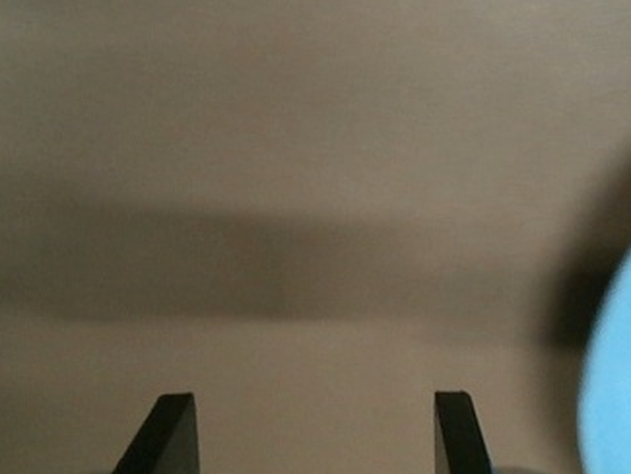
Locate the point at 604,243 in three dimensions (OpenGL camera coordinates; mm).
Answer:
(85, -2, -217)

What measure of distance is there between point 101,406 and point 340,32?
14.3 cm

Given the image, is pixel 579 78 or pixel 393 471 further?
pixel 393 471

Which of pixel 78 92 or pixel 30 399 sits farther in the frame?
pixel 30 399

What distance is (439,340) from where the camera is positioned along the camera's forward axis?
0.235 metres

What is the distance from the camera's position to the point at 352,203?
0.711 feet

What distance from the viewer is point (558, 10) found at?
0.621 ft

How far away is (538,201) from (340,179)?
0.057 meters

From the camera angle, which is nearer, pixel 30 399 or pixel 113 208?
pixel 113 208

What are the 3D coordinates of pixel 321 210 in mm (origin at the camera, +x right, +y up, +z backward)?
(2, 8, -218)

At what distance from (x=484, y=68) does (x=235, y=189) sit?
0.078 metres

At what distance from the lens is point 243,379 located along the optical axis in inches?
9.64

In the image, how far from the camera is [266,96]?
0.670 feet

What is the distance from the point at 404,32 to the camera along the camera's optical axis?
19.4 cm

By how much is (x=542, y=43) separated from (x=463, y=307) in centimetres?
8.2

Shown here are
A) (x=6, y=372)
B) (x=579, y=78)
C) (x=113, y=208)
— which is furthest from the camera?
(x=6, y=372)

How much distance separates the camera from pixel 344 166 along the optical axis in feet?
0.695

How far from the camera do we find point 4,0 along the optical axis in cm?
19.8

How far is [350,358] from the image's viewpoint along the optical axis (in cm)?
23.9

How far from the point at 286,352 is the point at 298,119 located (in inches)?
2.97

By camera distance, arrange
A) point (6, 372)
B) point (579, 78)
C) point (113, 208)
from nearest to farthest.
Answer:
point (579, 78) → point (113, 208) → point (6, 372)

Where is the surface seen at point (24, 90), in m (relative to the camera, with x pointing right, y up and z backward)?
(-0.080, 0.041, -0.208)
